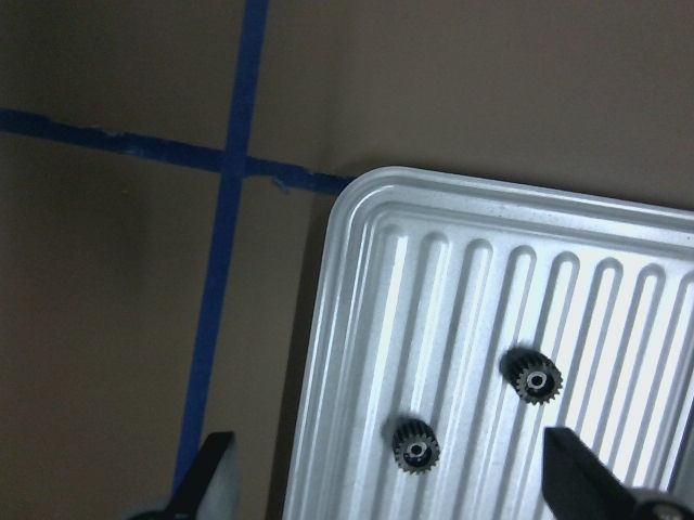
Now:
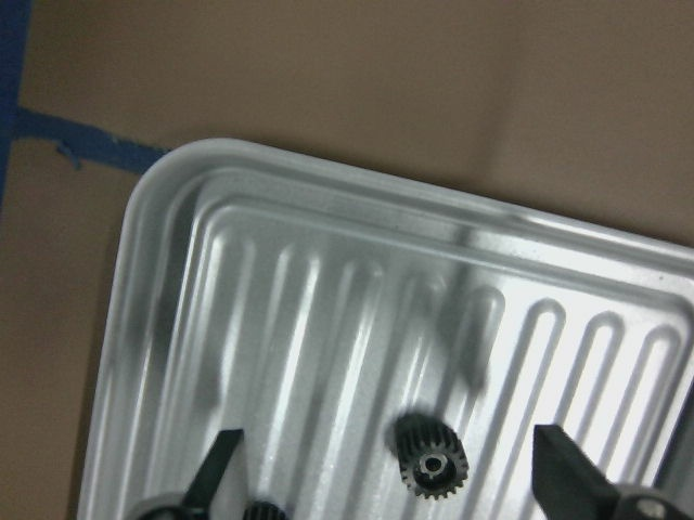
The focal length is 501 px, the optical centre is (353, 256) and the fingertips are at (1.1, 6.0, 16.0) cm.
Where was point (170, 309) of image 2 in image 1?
[350, 283]
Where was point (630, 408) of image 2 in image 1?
[674, 334]
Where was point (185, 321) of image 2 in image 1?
[360, 290]
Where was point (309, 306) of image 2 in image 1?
[443, 275]
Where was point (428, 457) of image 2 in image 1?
[533, 376]
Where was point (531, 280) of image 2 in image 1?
[597, 245]
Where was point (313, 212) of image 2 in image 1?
[443, 210]
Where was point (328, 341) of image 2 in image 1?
[457, 300]
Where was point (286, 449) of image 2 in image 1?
[430, 378]
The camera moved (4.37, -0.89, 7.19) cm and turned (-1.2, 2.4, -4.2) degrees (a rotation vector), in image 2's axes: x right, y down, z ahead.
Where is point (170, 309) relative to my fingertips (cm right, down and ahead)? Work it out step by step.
In image 1: (350, 283)
Lens distortion: small
Without the rotation = (350, 283) rotated by (1.2, -2.4, 4.2) degrees = (327, 271)
Parallax in x = 327 − 170 = 157 px
Pixels from centre = 327 − 353 = -26 px
Depth = (focal length × move right − pixels from centre × move ahead) ÷ parallax = (501 × 4.37 − (-26) × 7.19) ÷ 157 = (2189.37 − (-186.94)) ÷ 157 = 2376.31 ÷ 157 = 15.1 cm
Right of the camera = (x − centre x) × depth ÷ focal length = (170 − 353) × 15.1 ÷ 501 = -5.5 cm
Down from the camera = (y − centre y) × depth ÷ focal length = (309 − 256) × 15.1 ÷ 501 = 1.6 cm
Offset = (right, down, depth) − fingertips = (-5.5, 1.6, 15.1) − (1.1, 6.0, 16.0) = (-6.6, -4.4, -0.9) cm
Would closing now pinch that exact spot? no
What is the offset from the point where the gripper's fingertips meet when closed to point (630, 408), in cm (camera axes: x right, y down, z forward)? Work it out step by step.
In image 1: (674, 334)
Lens distortion: small
Without the rotation = (674, 334) rotated by (1.2, -2.4, 4.2) degrees = (638, 343)
Parallax in y = 343 − 408 = -65 px
Pixels from centre = 343 − 256 = 87 px
Depth = (focal length × move down − pixels from centre × move ahead) ÷ parallax = (501 × (-0.89) − 87 × 7.19) ÷ (-65) = (-445.89 − 625.53) ÷ (-65) = -1071.42 ÷ (-65) = 16.5 cm
Right of the camera = (x − centre x) × depth ÷ focal length = (630 − 353) × 16.5 ÷ 501 = 9.1 cm
Down from the camera = (y − centre y) × depth ÷ focal length = (408 − 256) × 16.5 ÷ 501 = 5.0 cm
Offset = (right, down, depth) − fingertips = (9.1, 5.0, 16.5) − (1.1, 6.0, 16.0) = (8.0, -1.0, 0.5) cm
Would closing now pinch that exact spot? no
